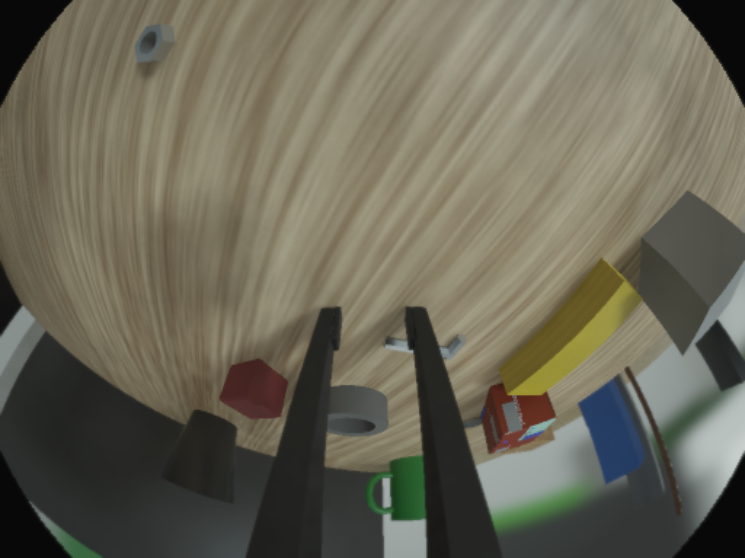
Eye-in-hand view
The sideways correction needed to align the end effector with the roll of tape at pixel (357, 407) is 0.9 centimetres left.
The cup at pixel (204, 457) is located 23.5 centimetres from the end effector's fingertips.
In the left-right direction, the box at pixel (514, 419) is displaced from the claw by 9.1 centimetres right.
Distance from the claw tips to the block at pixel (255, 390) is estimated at 7.8 centimetres.
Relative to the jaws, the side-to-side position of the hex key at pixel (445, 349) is 3.6 centimetres right.
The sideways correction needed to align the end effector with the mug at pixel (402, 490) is 3.8 centimetres right.
